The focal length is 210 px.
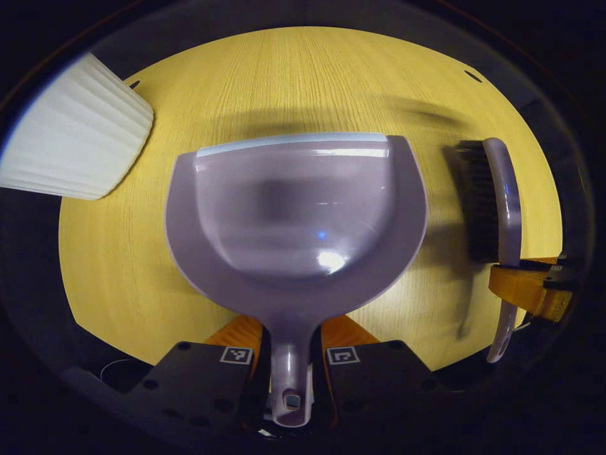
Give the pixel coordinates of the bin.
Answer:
(76, 136)

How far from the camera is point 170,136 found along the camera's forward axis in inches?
7.24

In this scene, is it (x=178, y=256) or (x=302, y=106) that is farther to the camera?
(x=302, y=106)

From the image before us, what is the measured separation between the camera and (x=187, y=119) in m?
0.18

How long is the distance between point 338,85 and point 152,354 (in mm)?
454

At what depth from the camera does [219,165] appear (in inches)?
6.17

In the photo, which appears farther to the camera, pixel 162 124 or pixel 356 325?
pixel 162 124

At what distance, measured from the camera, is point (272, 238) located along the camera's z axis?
0.516 feet

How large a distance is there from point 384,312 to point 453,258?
0.295 ft

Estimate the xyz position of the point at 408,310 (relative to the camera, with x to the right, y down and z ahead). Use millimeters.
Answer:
(98, 85, 153)

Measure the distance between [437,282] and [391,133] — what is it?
17.1 centimetres

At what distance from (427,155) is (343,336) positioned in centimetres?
19.6

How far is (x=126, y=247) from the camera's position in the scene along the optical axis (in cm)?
17.4

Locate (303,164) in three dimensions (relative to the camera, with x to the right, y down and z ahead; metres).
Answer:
(0.001, -0.058, 0.157)

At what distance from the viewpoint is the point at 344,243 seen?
0.16 m

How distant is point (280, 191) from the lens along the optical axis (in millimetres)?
159

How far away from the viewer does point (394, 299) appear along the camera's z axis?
0.507ft

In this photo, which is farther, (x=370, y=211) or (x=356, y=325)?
(x=370, y=211)
